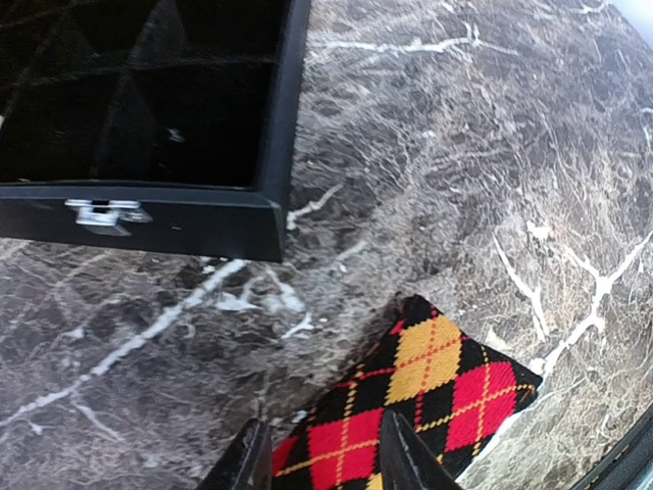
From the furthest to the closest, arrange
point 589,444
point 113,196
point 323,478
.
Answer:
point 589,444
point 323,478
point 113,196

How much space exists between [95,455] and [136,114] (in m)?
0.190

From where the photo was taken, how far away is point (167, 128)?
191 mm

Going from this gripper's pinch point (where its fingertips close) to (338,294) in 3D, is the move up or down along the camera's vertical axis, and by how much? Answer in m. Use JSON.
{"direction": "up", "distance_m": 0.027}

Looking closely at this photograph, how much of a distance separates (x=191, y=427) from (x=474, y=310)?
164 millimetres

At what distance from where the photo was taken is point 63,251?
175mm

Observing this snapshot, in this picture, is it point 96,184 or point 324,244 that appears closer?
point 96,184

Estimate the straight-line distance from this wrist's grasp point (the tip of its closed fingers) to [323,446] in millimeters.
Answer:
67

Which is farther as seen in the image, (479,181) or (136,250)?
(479,181)

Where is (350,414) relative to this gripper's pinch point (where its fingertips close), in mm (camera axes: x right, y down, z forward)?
(13, 27, 61)

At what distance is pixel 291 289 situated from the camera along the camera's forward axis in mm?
178

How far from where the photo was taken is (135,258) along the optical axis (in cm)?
17.7

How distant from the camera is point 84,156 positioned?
18.4cm

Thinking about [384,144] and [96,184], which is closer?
[96,184]

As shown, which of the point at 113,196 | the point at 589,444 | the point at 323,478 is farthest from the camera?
the point at 589,444

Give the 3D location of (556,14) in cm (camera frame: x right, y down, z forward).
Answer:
(27.4, -26.6, 27.6)

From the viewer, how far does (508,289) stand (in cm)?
18.4

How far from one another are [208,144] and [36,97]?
0.122 meters

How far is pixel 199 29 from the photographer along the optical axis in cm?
19.5

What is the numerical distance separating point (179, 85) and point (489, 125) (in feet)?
0.656

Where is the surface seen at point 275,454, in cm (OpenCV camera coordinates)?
(-2.0, 9.7, 14.2)

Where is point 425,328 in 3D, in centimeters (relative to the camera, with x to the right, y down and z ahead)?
(5.1, 3.9, 15.9)

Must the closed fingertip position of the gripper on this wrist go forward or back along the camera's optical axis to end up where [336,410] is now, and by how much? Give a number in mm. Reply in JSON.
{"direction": "forward", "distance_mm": 61}

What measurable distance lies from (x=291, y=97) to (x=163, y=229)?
0.073 metres

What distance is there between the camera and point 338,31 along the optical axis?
232mm

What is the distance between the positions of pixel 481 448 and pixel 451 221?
0.410 feet

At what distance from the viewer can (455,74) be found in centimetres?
22.7
